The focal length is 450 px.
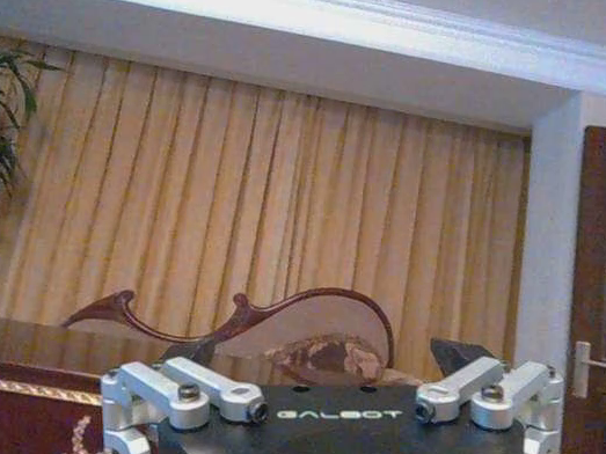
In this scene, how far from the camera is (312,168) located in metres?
3.003

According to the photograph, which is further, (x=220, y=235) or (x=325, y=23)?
(x=220, y=235)

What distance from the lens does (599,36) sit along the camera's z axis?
2.267 metres

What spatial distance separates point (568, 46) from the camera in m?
2.330

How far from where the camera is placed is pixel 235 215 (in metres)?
2.882

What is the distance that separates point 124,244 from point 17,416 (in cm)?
227.7

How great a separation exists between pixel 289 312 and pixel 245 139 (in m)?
1.254

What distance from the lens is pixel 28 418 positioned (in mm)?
645

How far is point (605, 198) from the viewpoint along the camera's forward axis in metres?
2.089

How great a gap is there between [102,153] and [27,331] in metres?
2.199

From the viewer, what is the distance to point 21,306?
8.872ft

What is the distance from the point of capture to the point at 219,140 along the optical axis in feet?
9.723

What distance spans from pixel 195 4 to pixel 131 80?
0.970 metres

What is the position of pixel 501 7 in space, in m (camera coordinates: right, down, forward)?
(0.947, -1.049, 2.185)

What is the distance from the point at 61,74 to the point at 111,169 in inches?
28.48

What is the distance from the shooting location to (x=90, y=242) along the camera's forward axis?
2800 mm

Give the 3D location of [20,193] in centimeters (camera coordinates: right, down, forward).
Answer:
(-175.9, -20.6, 280.7)

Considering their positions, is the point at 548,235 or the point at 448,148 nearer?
the point at 548,235

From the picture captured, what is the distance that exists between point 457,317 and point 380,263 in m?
0.591

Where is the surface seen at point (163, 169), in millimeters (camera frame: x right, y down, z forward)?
(-886, -365, 2904)
